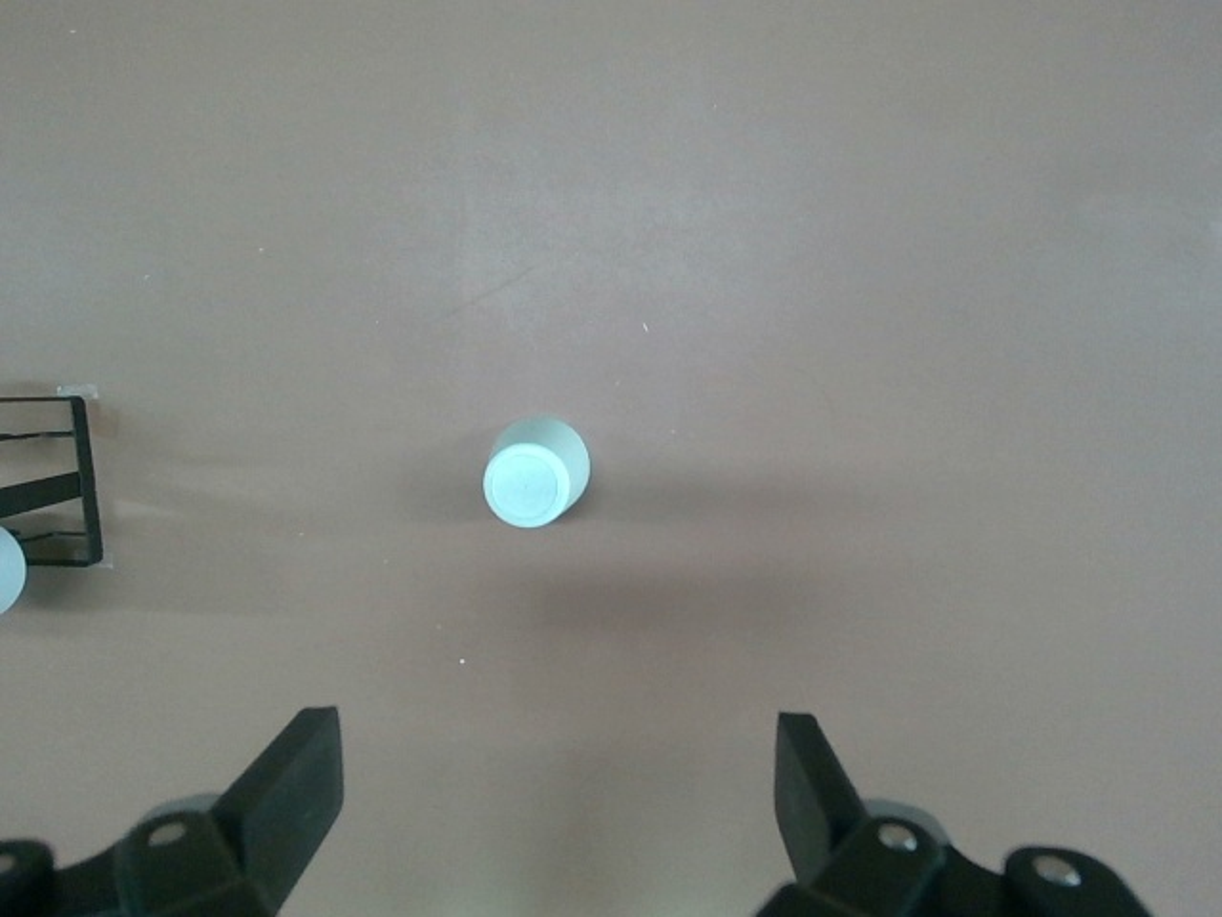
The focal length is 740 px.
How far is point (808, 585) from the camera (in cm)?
57.5
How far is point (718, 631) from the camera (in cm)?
58.2
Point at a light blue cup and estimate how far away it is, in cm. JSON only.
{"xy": [537, 476], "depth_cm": 47.5}
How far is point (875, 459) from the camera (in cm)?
55.9
